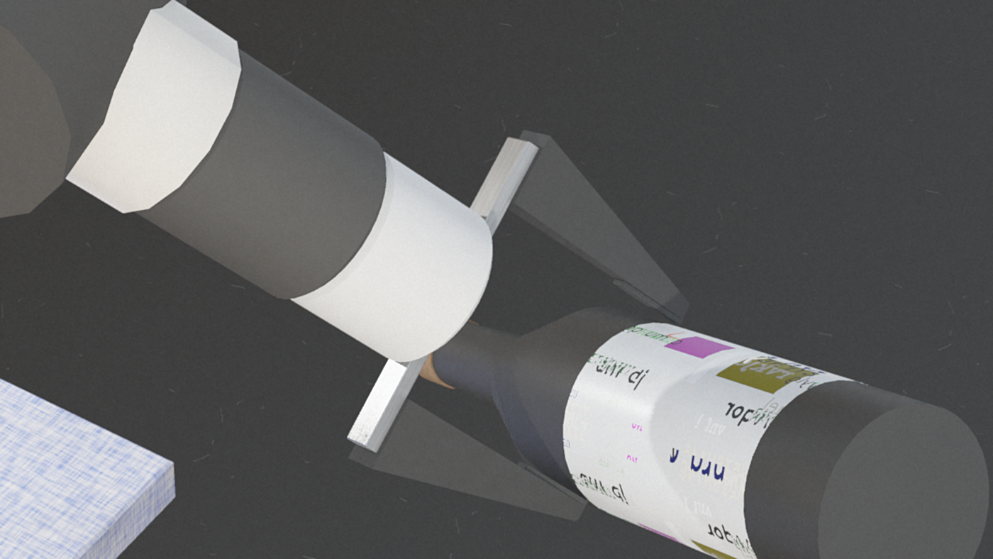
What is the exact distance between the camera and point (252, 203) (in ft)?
2.944

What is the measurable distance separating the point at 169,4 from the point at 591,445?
24.0 cm

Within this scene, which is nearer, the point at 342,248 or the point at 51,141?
the point at 51,141

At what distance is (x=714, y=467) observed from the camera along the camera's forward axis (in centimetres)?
94.2

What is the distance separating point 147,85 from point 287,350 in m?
1.752

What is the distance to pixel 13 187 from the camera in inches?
33.41

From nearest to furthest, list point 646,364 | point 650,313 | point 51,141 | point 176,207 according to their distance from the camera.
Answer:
point 51,141 → point 176,207 → point 646,364 → point 650,313

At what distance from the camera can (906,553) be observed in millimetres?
919

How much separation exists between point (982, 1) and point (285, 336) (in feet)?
3.145

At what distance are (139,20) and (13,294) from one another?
1.826m

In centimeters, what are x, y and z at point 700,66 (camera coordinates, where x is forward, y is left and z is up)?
(296.9, -22.3, 23.3)

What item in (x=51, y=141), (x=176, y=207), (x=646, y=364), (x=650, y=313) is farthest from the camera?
(x=650, y=313)

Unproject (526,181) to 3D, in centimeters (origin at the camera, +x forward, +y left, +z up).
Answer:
(98.1, -1.1, 3.6)

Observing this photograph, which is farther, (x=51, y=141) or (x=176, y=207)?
(x=176, y=207)

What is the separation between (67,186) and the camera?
2.774 m

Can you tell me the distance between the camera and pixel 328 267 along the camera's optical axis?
920 mm

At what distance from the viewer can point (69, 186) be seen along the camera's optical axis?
2.774 meters

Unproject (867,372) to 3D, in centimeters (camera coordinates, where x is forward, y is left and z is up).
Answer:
(261.9, -35.8, -9.0)

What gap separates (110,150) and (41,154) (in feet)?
0.126

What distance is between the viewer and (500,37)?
2993 mm

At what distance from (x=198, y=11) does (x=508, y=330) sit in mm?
607

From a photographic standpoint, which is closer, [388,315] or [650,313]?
[388,315]

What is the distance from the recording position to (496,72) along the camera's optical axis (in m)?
2.946
